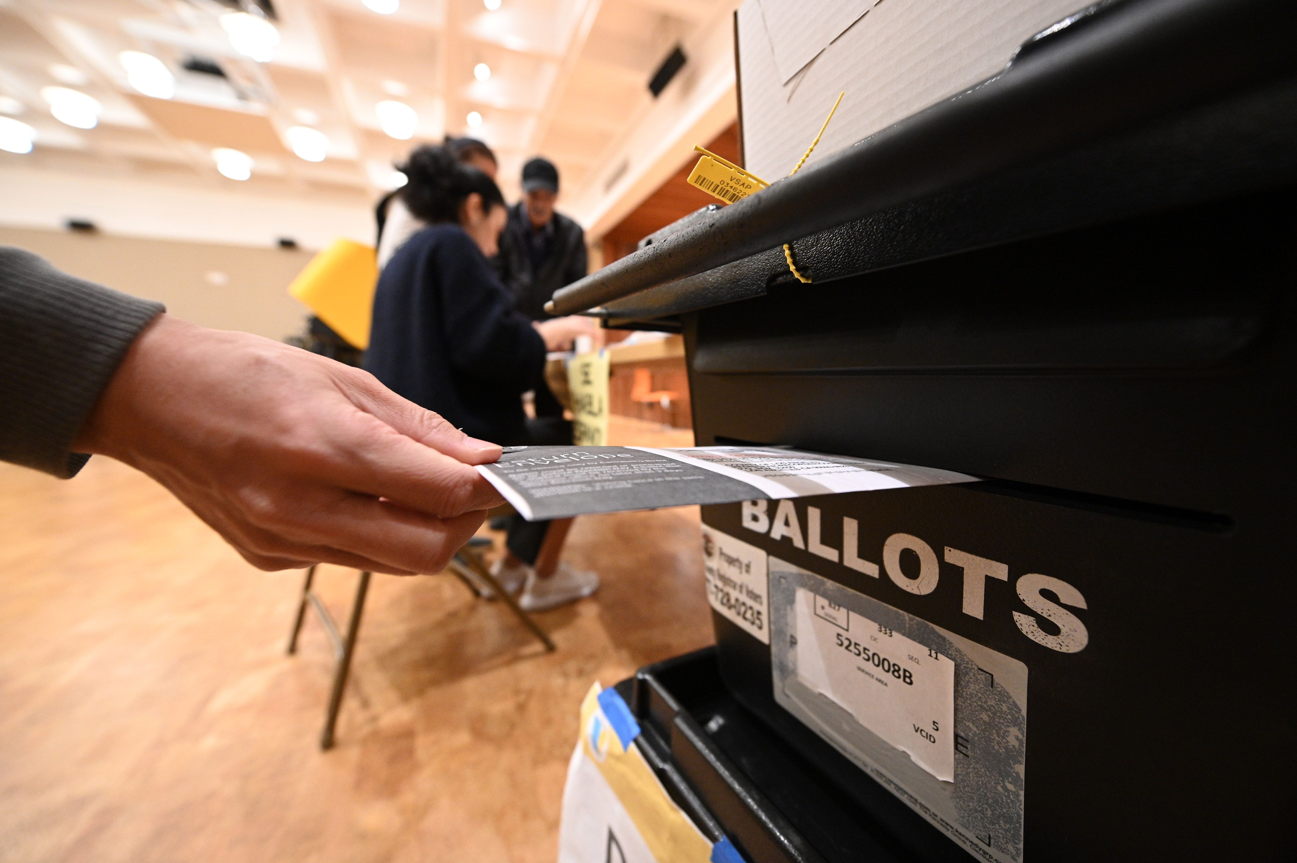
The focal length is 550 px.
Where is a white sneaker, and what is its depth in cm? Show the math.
Location: (557, 588)
Opposite edges: (518, 598), (598, 576)
Span in pixels = √((598 − 518)² + (598 − 576)²) = 83 px
Real span ≈ 23.6 cm
Depth = focal length × real span / span in pixels = 550 × 23.6 / 83 = 156.4 cm
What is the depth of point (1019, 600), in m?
0.36
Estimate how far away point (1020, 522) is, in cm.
35.2
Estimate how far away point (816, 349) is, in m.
0.44
